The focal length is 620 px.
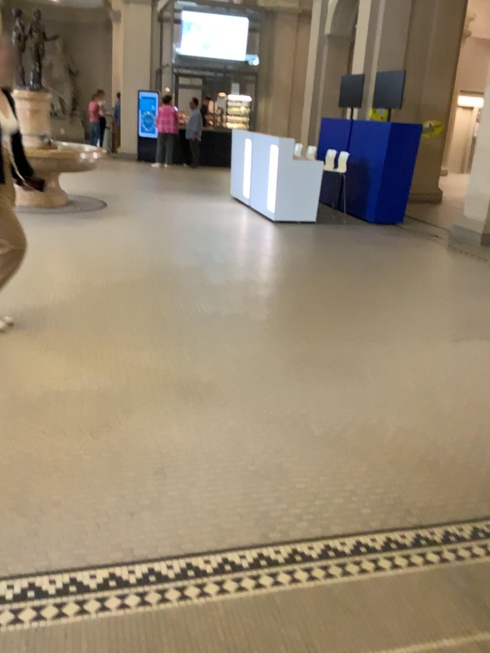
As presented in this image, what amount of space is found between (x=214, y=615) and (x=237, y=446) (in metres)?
1.00

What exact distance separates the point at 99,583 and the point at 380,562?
94cm

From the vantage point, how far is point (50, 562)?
205cm

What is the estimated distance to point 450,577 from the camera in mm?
2106

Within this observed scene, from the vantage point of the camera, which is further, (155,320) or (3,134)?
(155,320)

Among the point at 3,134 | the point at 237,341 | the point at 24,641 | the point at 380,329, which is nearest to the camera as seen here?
the point at 24,641

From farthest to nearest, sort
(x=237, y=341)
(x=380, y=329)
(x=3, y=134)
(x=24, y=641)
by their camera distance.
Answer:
(x=380, y=329)
(x=237, y=341)
(x=3, y=134)
(x=24, y=641)

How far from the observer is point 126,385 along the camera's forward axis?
3.34 m

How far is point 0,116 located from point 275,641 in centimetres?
316

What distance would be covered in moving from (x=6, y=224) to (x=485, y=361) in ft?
10.4

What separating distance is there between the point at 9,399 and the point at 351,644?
6.69 feet

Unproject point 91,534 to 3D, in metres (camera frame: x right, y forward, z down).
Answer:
(-0.53, 2.20, 0.72)

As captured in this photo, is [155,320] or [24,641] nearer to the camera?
[24,641]

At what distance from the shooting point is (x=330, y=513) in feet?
7.86

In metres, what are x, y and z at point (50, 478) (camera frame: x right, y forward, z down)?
(-0.77, 2.50, 0.60)

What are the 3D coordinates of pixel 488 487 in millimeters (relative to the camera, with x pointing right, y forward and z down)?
(1036, 2646, 684)

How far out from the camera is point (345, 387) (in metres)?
3.52

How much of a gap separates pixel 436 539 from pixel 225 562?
2.58ft

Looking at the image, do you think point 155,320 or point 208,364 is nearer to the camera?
point 208,364

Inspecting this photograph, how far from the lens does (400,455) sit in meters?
2.85

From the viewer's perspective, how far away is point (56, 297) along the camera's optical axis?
460 centimetres

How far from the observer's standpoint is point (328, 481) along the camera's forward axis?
261 centimetres

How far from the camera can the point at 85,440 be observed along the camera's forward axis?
2780mm
